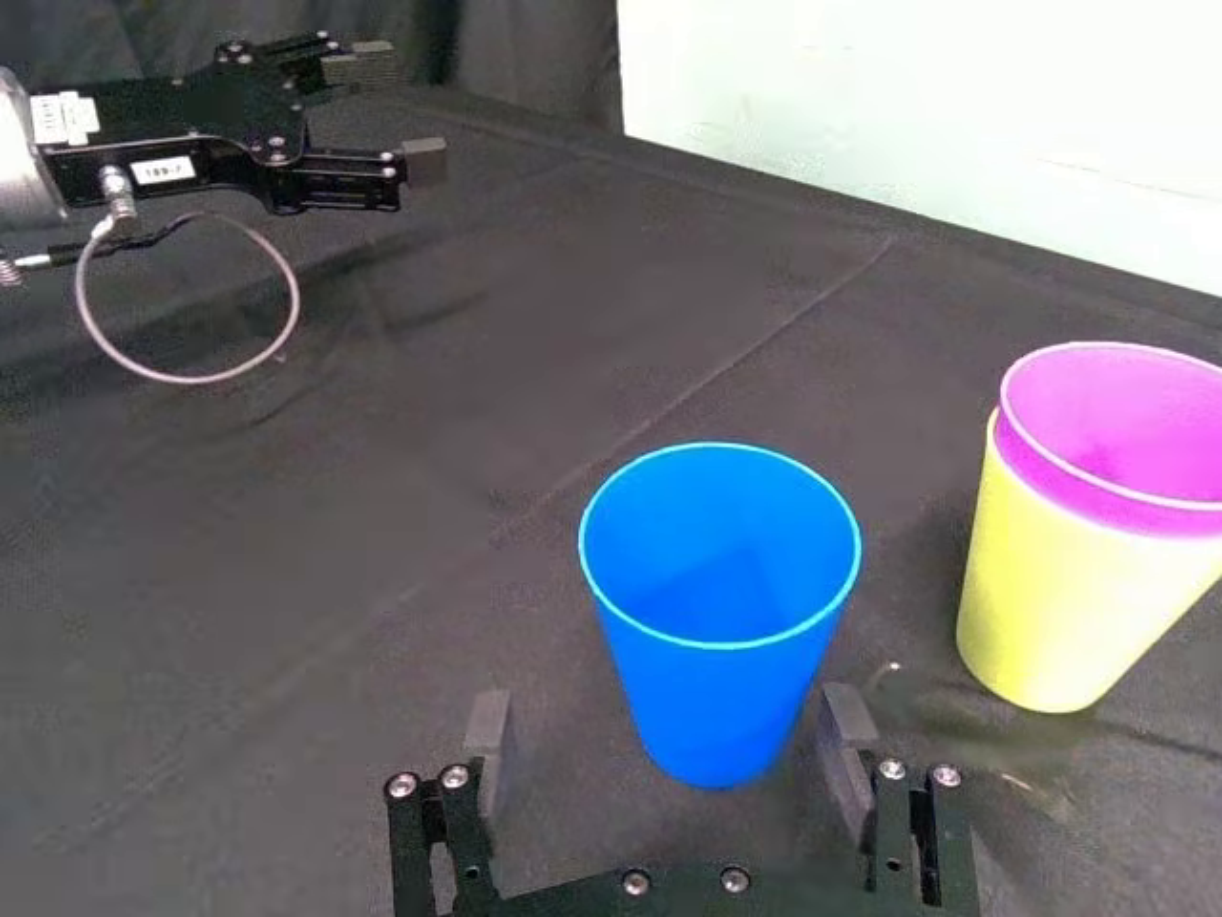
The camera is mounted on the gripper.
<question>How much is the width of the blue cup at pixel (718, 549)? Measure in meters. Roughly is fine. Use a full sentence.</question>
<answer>Edge to edge, the blue cup at pixel (718, 549) spans 0.06 m.</answer>
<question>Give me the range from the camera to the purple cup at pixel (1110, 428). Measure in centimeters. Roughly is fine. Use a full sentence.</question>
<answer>From where the picture was taken, the purple cup at pixel (1110, 428) is about 21 cm away.</answer>
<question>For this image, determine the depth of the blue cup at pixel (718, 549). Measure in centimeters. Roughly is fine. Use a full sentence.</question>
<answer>The blue cup at pixel (718, 549) has a depth from the camera of 22 cm.</answer>
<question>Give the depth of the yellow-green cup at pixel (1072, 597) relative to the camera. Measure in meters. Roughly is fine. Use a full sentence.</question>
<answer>The yellow-green cup at pixel (1072, 597) appears at a camera distance of 0.18 m.</answer>
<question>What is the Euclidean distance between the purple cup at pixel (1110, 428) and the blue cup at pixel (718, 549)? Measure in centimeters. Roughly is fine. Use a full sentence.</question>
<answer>Measured point to point, the purple cup at pixel (1110, 428) and the blue cup at pixel (718, 549) are 11 cm apart.</answer>
